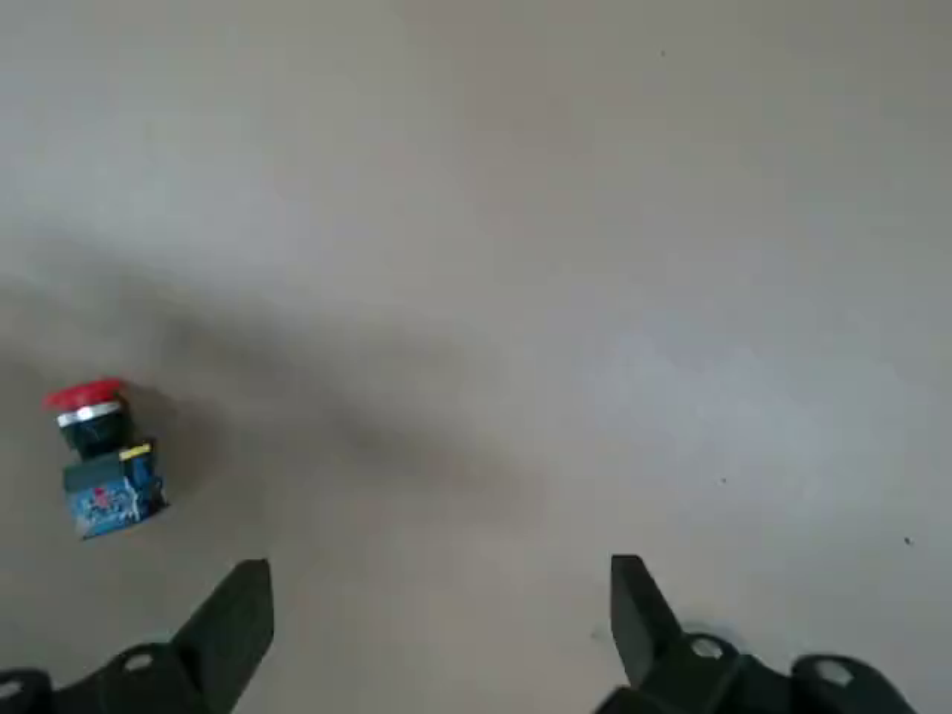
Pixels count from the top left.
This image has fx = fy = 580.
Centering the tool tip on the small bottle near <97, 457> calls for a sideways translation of nineteen centimetres left.
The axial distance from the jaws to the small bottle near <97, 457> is fourteen centimetres.
